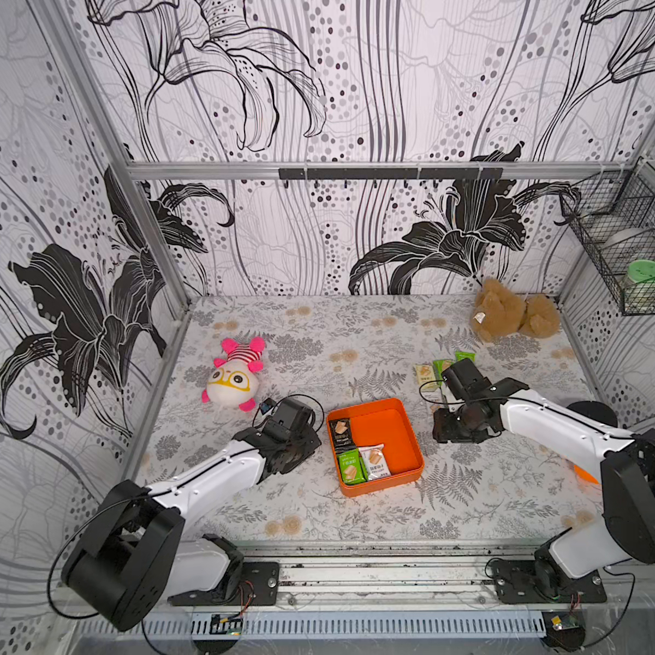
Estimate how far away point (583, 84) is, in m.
0.82
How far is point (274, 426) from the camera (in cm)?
69.2
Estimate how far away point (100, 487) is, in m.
0.89
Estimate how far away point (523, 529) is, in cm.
81.8
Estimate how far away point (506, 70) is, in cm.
80.1
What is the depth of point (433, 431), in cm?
88.0
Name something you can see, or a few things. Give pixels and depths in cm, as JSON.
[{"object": "orange storage box", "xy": [377, 446], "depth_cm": 90.3}, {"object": "green lid cup", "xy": [642, 273], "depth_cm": 80.3}, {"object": "brown teddy bear", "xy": [498, 312], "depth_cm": 107.0}, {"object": "pink white plush toy", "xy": [233, 380], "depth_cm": 96.0}, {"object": "green cookie packet", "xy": [353, 470], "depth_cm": 86.1}, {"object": "white cable duct", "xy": [164, 625], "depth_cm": 71.8}]
